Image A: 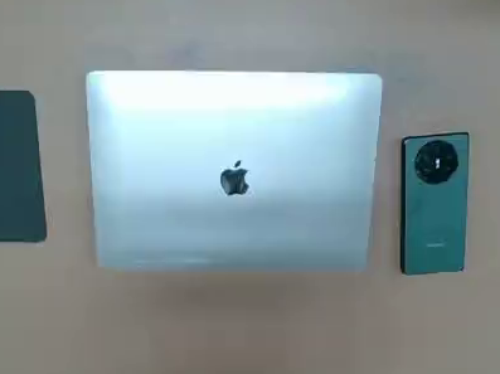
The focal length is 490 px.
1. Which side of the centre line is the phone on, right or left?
right
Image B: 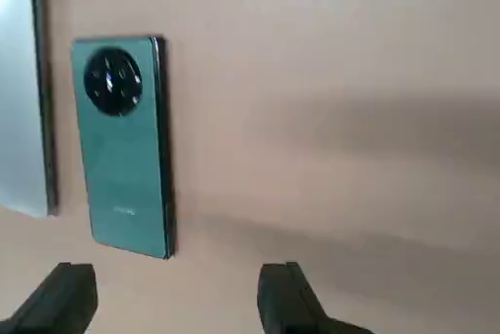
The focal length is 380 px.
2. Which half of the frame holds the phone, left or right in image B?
left
